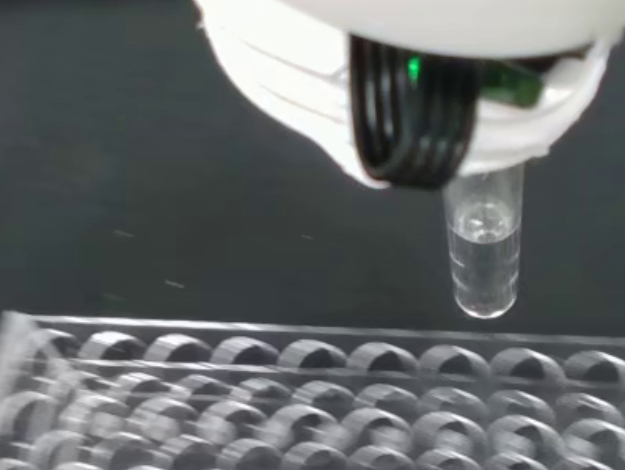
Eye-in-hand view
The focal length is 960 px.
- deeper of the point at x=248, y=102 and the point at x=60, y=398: the point at x=248, y=102
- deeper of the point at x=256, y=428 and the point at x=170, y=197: the point at x=170, y=197
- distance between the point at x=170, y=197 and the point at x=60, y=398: 0.11 meters
